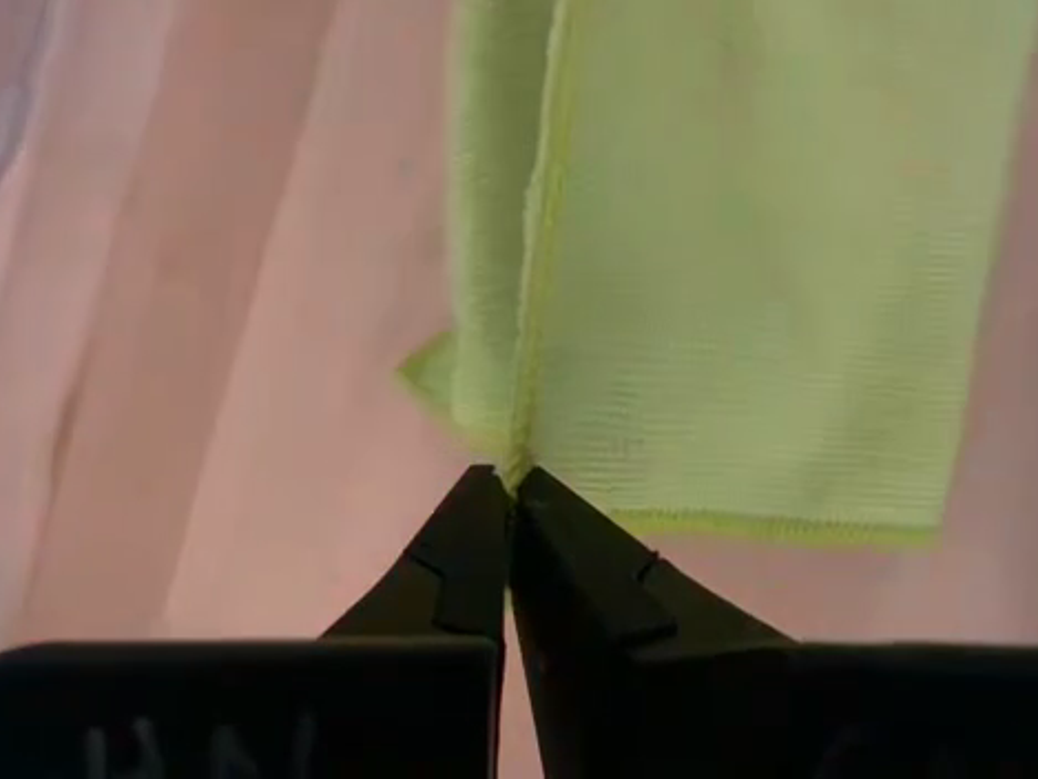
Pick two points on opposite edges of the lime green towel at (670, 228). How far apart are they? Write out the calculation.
Real size ≈ 13.6 cm
Edges: (453, 197), (985, 275)
Size in the image = √((985 − 453)² + (275 − 197)²) = 538 px
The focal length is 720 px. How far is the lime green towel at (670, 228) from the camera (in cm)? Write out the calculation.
Distance from the camera = focal length × real size / size in the image = 720 × 13.6 / 538 = 18.2 cm
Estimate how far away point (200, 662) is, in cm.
3.6
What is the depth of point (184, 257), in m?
0.215
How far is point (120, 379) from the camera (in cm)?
22.3
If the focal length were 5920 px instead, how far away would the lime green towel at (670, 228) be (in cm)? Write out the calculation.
Distance from the camera = focal length × real size / size in the image = 5920 × 13.6 / 538 = 149.7 cm
